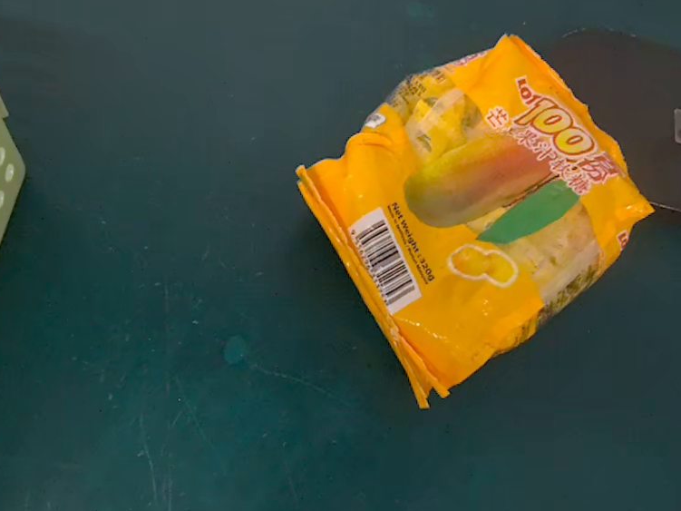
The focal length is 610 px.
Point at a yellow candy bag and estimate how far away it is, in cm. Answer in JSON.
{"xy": [477, 203], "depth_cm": 33.3}
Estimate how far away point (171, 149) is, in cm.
36.9
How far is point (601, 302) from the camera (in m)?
0.383
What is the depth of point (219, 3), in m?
0.410
